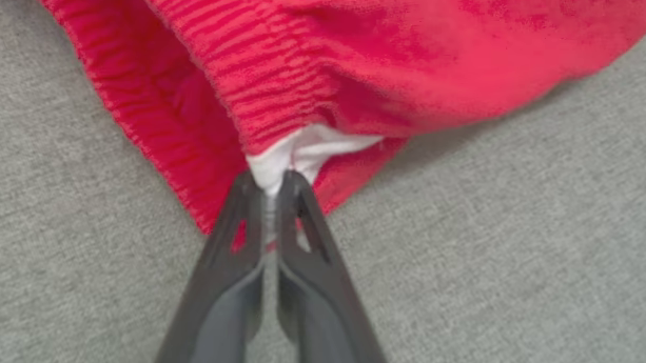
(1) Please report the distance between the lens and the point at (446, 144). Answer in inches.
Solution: 6.2
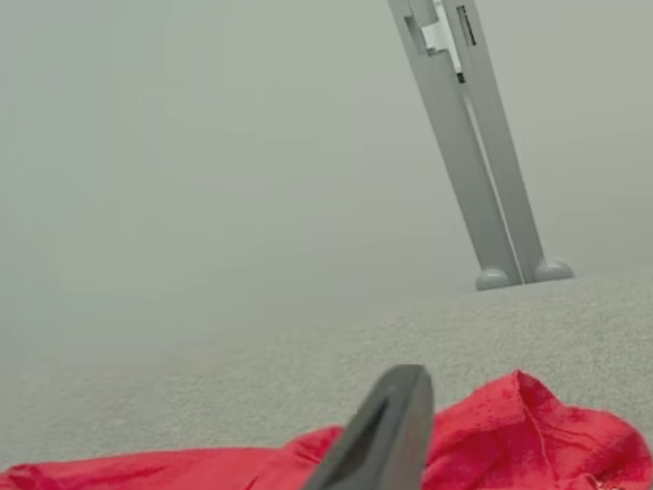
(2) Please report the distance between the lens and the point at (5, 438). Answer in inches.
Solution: 21.2
